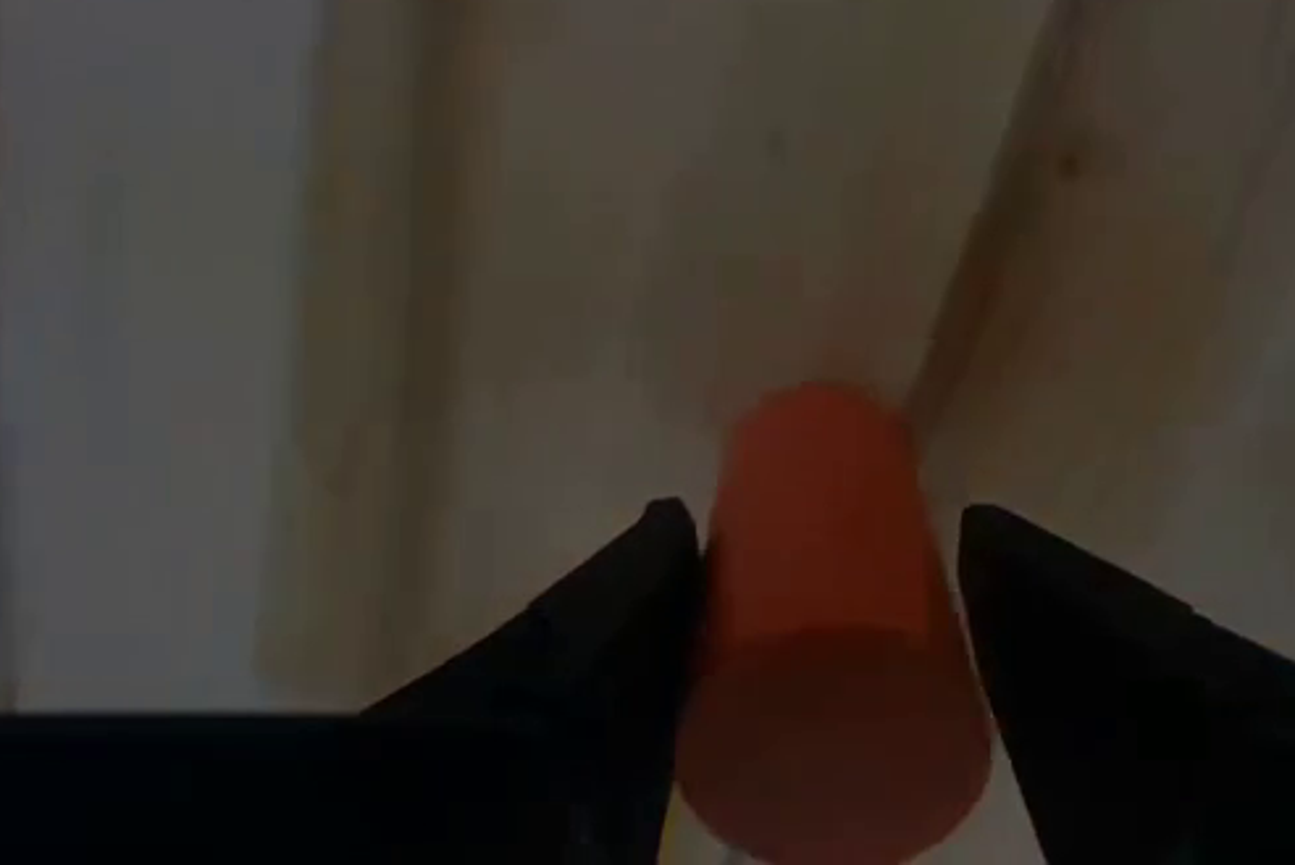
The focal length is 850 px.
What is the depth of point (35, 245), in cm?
12.7
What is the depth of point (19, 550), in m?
0.147
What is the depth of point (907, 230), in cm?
12.1
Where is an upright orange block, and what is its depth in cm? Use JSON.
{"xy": [823, 629], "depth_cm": 7.3}
